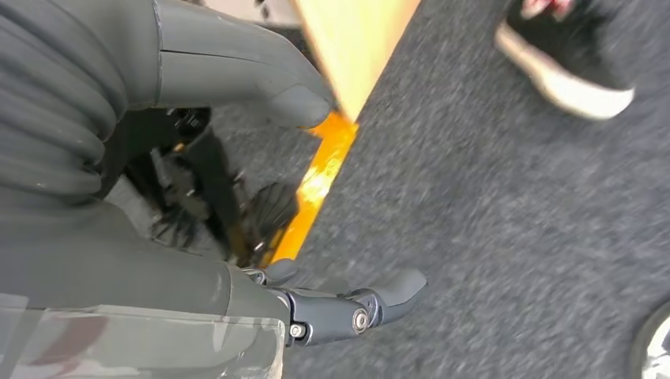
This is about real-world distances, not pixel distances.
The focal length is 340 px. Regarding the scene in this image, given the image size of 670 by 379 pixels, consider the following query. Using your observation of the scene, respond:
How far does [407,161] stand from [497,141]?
0.177 metres

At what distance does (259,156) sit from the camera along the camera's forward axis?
30.41 inches

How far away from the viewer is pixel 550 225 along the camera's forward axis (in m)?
0.613

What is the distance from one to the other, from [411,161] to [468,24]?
1.073ft

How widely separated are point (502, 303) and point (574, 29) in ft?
1.636

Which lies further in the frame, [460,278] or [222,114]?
[222,114]

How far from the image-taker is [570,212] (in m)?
0.611

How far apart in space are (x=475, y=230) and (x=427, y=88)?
31.0 cm

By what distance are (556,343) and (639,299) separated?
0.498ft

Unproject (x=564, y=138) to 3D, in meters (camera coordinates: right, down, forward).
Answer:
(0.437, -0.105, 0.638)

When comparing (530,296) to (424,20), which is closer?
(530,296)

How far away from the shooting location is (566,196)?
618 millimetres

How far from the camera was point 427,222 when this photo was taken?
0.657m

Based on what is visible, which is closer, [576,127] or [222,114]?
[576,127]

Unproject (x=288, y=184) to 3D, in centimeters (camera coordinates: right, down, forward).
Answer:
(-9.5, -2.0, 72.2)

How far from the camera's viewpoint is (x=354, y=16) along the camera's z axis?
522mm

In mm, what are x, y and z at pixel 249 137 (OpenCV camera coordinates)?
(-196, -130, 787)

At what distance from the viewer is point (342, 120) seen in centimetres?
74.0

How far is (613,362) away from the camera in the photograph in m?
0.550

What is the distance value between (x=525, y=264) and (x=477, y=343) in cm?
16.5

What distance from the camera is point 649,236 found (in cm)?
57.6
